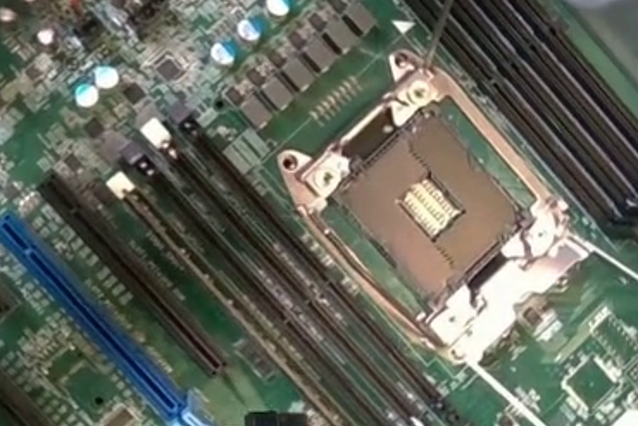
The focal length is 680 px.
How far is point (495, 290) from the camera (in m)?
0.245
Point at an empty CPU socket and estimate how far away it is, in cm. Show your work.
Position in the image: (430, 206)
Endpoints: (353, 123), (507, 295)
Size in the image = √((507 - 353)² + (295 - 123)²) = 231 px
True size ≈ 8.4 cm
Depth = focal length × true size / size in the image = 680 × 8.4 / 231 = 24.7 cm
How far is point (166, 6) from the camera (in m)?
0.236
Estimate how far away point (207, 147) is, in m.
0.238
